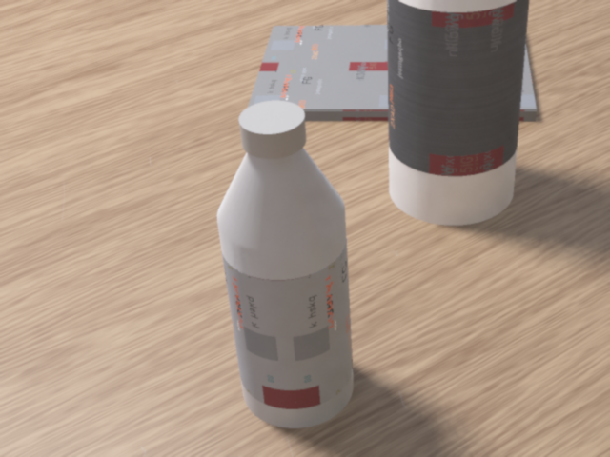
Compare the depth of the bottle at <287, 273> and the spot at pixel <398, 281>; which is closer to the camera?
bottle at <287, 273>
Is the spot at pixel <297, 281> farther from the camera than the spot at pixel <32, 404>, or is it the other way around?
spot at pixel <32, 404>
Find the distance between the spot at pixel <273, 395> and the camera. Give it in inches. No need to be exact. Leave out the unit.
20
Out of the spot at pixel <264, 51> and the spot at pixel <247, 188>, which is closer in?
spot at pixel <247, 188>
